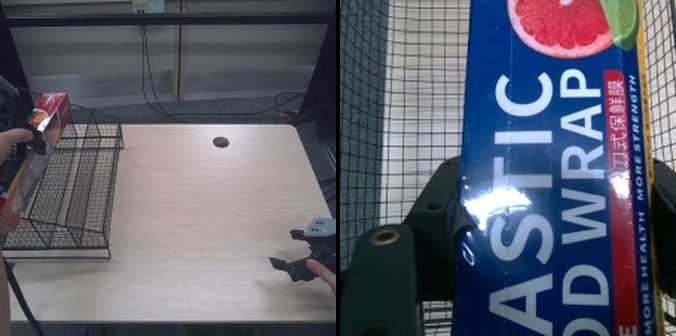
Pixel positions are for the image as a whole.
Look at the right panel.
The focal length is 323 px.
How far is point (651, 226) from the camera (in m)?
0.08
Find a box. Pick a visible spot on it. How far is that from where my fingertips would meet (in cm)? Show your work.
Where the fingertips would meet: at (547, 176), depth ≈ 11.2 cm
Box: at (553, 173), depth ≈ 8.0 cm
Forward = object depth - fingertip depth = 8.0 - 11.2 = -3.2 cm
Right of the fingertips ≈ -0.2 cm
Down from the fingertips ≈ -0.3 cm
Total distance = √(forward² + right² + down²) = √((-3.2)² + (-0.2)² + (-0.3)²) = 3.2 cm
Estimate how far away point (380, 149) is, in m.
0.32
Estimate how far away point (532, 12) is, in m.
0.09
